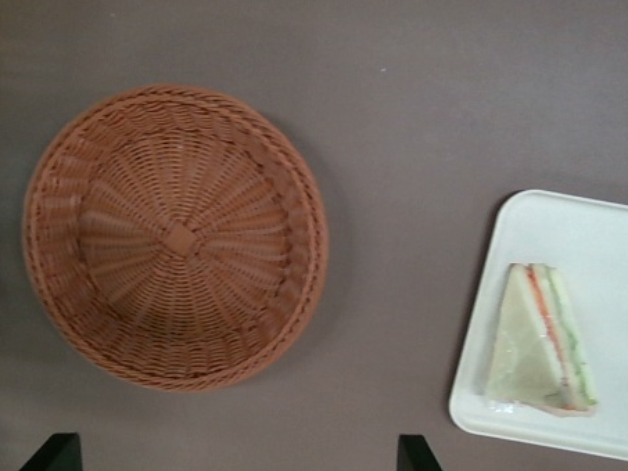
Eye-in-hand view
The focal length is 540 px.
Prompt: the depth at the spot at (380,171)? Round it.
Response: 54 centimetres.

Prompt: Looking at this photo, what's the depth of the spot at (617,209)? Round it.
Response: 55 centimetres.

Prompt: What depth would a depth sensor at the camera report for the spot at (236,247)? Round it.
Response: 54 centimetres.

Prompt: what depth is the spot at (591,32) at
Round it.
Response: 52 centimetres.

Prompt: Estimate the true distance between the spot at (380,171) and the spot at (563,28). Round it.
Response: 21 centimetres.

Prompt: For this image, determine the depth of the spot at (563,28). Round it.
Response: 52 centimetres.

